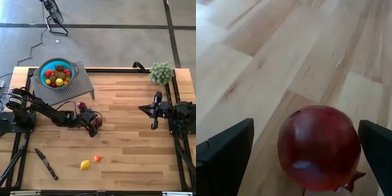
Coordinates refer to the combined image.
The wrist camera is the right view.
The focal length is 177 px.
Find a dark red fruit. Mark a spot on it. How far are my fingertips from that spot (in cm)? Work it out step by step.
Where the fingertips would meet: at (306, 130), depth ≈ 11.0 cm
Dark red fruit: at (319, 147), depth ≈ 8.7 cm
Forward = object depth − fingertip depth = 8.7 − 11.0 = -2.3 cm
Right of the fingertips ≈ 0.4 cm
Down from the fingertips ≈ 0.5 cm
Total distance = √(forward² + right² + down²) = √((-2.3)² + 0.4² + 0.5²) = 2.4 cm
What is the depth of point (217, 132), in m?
0.126
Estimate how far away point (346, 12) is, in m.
0.232
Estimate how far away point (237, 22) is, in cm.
19.7
